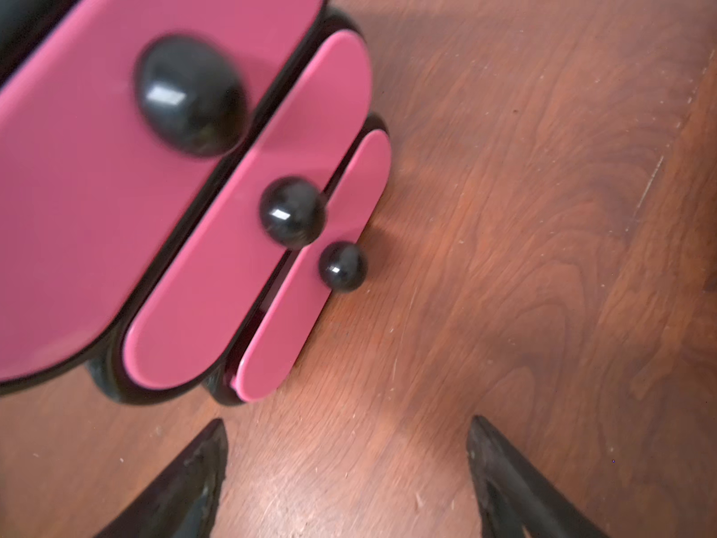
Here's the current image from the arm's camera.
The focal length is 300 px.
The sideways and vertical offset from the gripper's axis to the round black knob seen at <192, 97> is 1.7 in left and 3.5 in up.
Looking down the gripper's axis, the fingertips are behind the round black knob seen at <192, 97> by 1.2 in.
